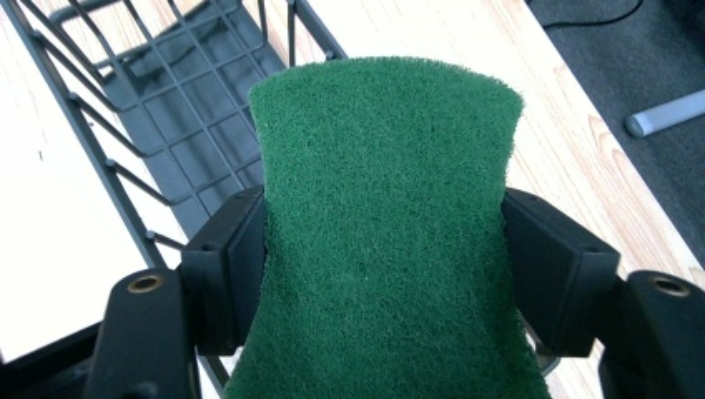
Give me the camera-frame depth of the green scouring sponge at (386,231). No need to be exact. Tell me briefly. The camera is 8cm from the green scouring sponge at (386,231).
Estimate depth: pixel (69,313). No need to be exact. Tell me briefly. That's 19cm.
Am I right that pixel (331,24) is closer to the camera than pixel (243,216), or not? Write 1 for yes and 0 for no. 0
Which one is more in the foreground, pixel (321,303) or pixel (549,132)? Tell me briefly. It looks like pixel (321,303) is nearer.
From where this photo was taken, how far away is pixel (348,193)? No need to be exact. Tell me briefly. I'd estimate 9cm.
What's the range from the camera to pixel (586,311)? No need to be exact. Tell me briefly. Estimated at 7cm.
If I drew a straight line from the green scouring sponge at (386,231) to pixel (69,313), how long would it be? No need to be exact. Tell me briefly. They're about 19cm apart.
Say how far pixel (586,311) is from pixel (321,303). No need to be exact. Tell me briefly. Best guess: 5cm.
